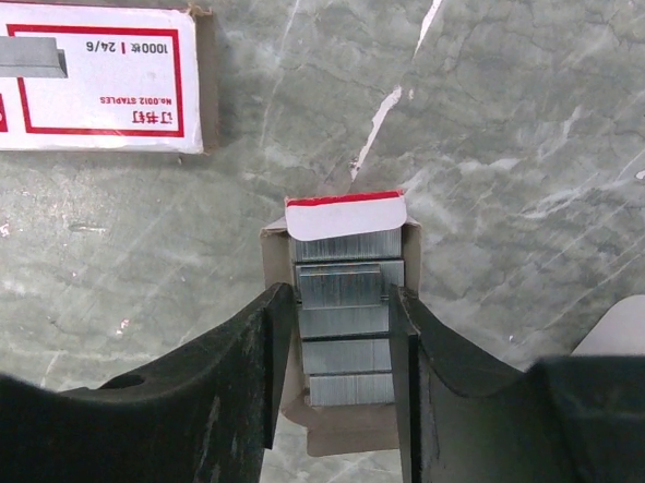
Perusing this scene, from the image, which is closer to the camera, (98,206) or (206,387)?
(206,387)

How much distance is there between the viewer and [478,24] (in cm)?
13.3

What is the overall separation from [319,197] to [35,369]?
0.118m

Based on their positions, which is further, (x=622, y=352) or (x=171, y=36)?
(x=622, y=352)

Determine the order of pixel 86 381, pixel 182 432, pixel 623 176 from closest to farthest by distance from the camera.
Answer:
pixel 182 432
pixel 623 176
pixel 86 381

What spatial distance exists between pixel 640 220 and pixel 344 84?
0.353 ft

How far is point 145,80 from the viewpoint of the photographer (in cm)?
12.5

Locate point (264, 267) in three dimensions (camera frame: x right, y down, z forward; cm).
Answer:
(-1.8, 0.8, 15.4)

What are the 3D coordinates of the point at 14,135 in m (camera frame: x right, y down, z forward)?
(-0.083, -0.029, 0.133)

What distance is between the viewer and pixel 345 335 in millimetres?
158

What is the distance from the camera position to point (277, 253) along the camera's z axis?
153mm

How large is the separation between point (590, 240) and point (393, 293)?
7.4cm

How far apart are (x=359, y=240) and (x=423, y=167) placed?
0.031 meters

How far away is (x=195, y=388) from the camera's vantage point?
2.80 inches

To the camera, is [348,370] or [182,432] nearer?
[182,432]

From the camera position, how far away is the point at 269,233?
151 millimetres

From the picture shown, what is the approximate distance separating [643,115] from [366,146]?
8.7cm

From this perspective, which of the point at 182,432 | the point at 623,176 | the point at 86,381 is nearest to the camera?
the point at 182,432

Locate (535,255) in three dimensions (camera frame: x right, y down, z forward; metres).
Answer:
(0.072, 0.005, 0.155)

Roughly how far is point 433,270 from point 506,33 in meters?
0.077

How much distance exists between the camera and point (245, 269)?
15.9cm

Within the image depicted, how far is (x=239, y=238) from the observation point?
15.6 centimetres

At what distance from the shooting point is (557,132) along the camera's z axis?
0.465 feet
